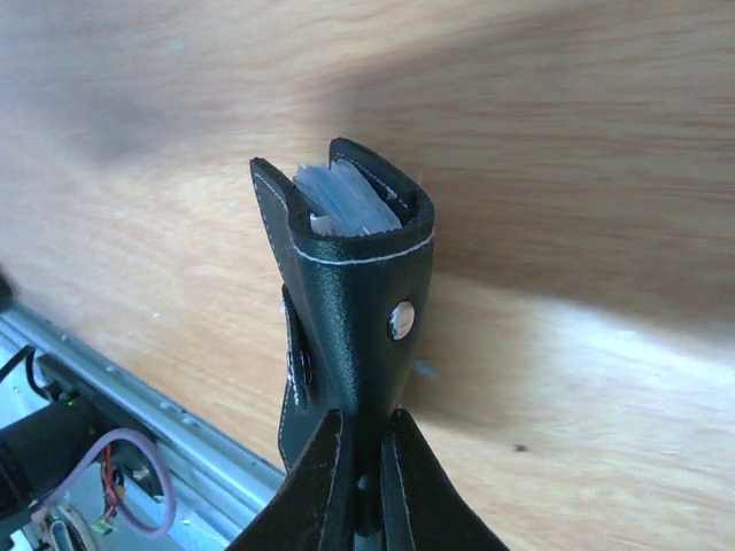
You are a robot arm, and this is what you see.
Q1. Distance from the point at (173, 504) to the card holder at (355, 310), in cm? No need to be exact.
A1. The distance is about 36 cm.

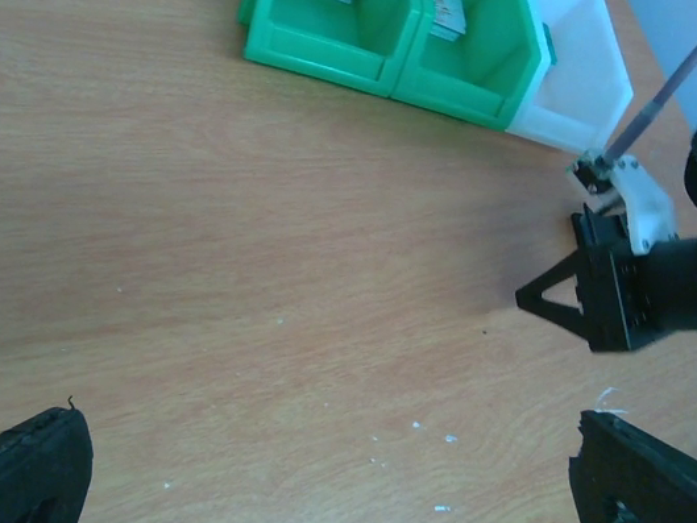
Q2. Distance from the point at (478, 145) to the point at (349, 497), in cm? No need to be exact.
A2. The distance is about 33 cm.

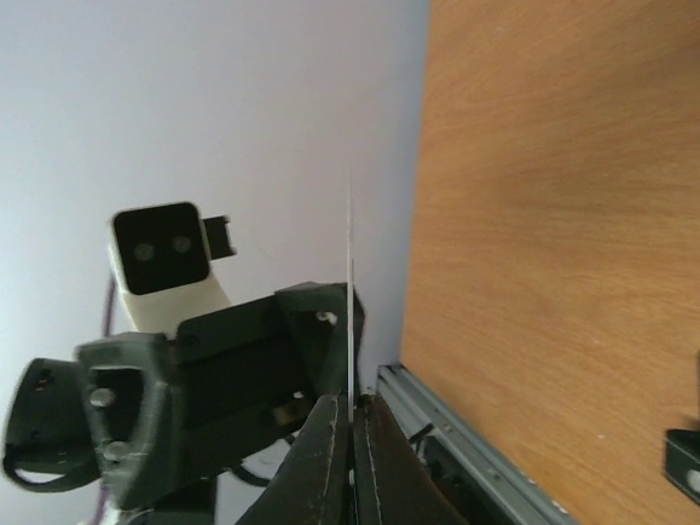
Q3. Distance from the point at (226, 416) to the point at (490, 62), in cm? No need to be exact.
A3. The distance is about 42 cm.

